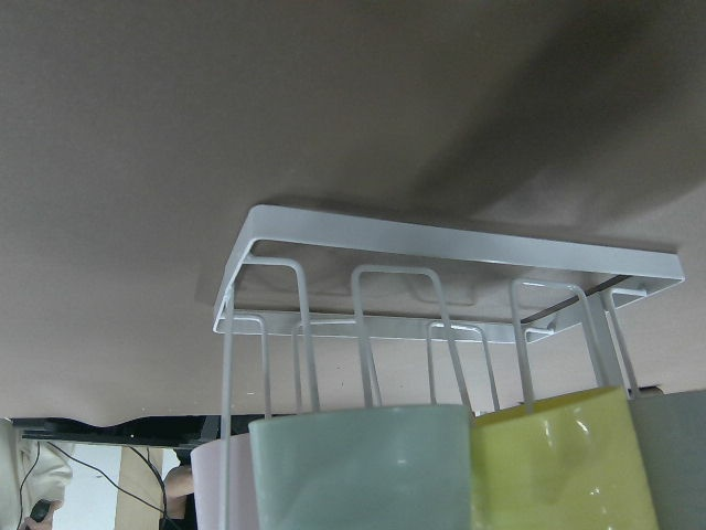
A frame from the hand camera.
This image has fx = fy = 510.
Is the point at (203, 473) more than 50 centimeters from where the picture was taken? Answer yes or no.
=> no
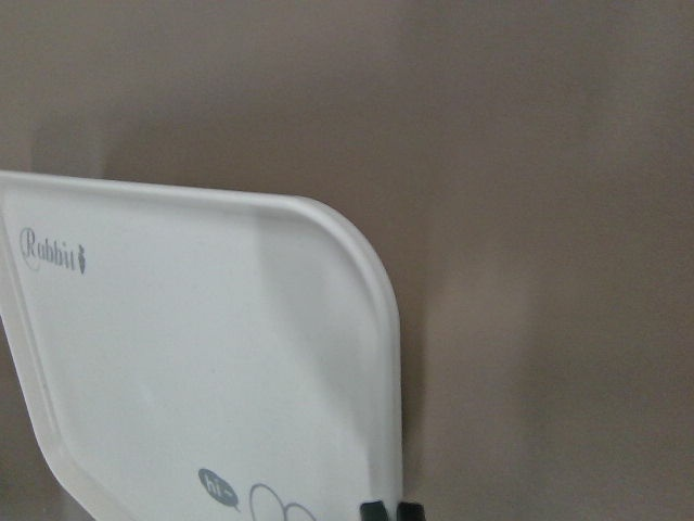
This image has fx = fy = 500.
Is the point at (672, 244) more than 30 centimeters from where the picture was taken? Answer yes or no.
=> no
